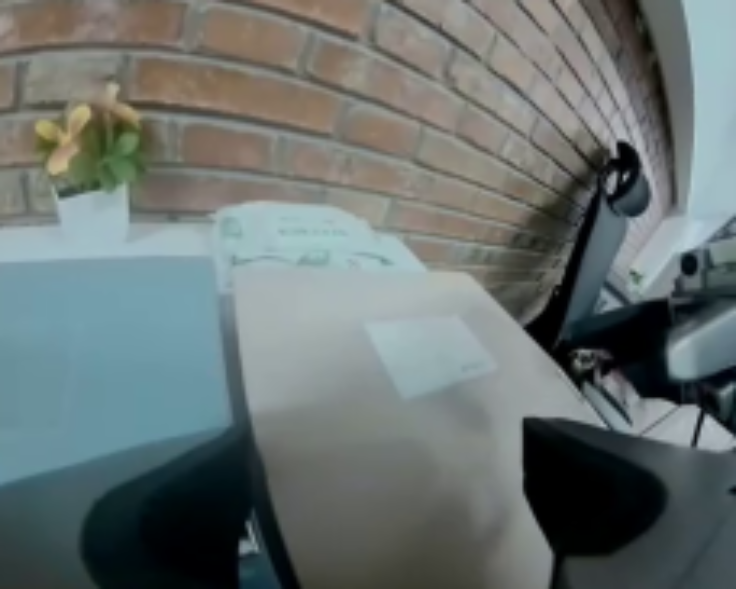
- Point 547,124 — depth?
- 16.9 in
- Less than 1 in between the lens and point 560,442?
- no
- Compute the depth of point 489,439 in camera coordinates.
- 5.3 in
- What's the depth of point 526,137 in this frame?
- 17.0 in
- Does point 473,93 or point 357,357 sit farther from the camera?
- point 473,93
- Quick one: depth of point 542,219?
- 25.3 in
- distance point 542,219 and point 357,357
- 28.5 in
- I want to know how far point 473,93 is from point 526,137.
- 6.8 in
